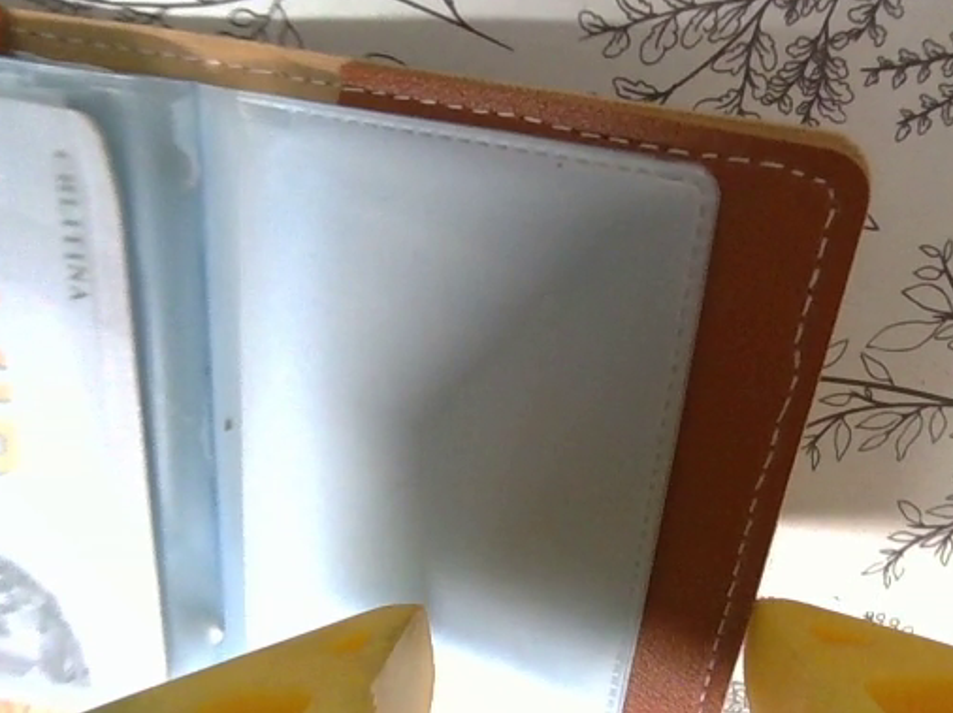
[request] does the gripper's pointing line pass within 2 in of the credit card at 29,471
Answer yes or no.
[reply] no
